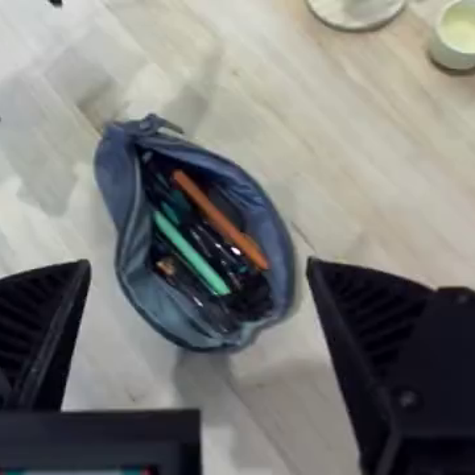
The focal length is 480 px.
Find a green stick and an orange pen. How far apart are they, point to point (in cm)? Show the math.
Green stick: pixel (190, 255), depth ≈ 40.8 cm
Orange pen: pixel (219, 221), depth ≈ 41.0 cm
Difference across the image ≈ 3.8 cm
Depth difference = 41.0 - 40.8 = 0.2 cm
Distance = √(difference across the image² + depth difference²) = √(3.8² + 0.2²) = 3.8 cm
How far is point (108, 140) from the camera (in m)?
0.427
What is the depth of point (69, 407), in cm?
43.7
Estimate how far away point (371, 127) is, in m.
0.450
